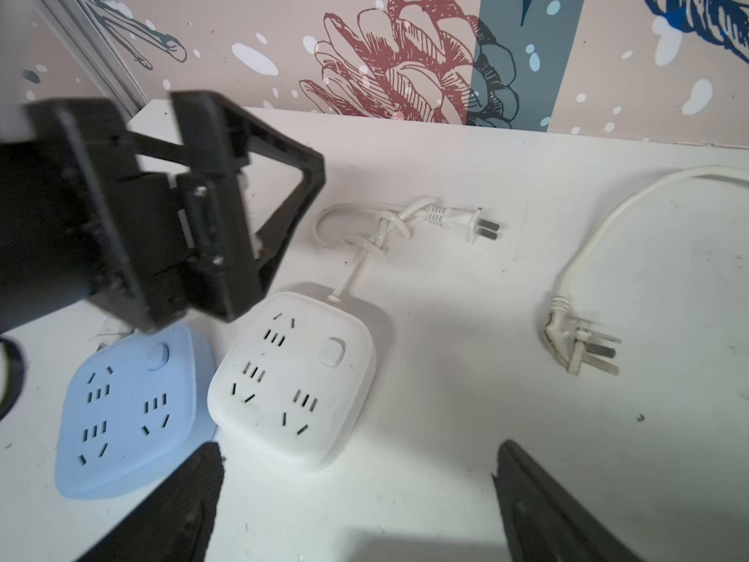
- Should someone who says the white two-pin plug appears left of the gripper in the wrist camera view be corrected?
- yes
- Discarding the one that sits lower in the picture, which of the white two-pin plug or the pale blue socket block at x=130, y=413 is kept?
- the white two-pin plug
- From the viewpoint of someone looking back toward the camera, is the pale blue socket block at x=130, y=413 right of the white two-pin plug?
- yes
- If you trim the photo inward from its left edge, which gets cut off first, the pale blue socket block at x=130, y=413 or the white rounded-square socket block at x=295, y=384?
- the pale blue socket block
